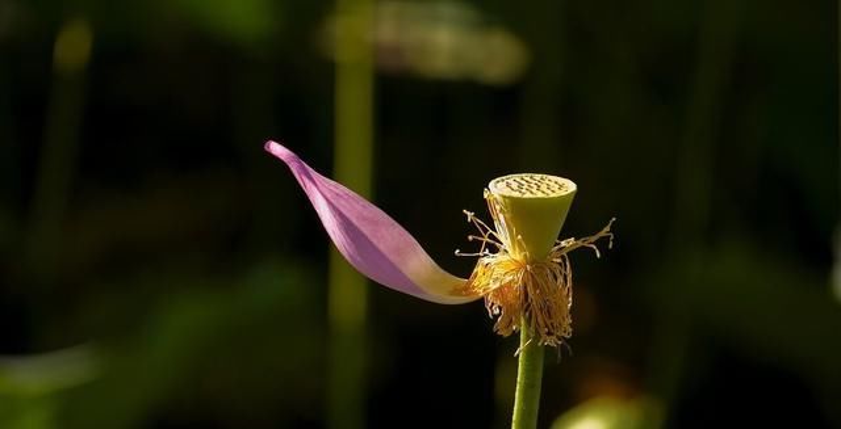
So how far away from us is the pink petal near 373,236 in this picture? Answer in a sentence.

That's 88.5 cm.

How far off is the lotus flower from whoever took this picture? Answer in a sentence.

The depth is 97.8 cm.

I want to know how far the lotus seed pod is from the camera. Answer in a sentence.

It's roughly 89.1 cm from the lens.

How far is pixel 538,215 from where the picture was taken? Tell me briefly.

Roughly 89.6 cm from the viewpoint.

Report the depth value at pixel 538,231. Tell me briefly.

90.7 cm or so.

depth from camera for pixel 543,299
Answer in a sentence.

The camera is 95.4 cm from pixel 543,299.

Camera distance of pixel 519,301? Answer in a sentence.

It's roughly 95.2 cm from the lens.

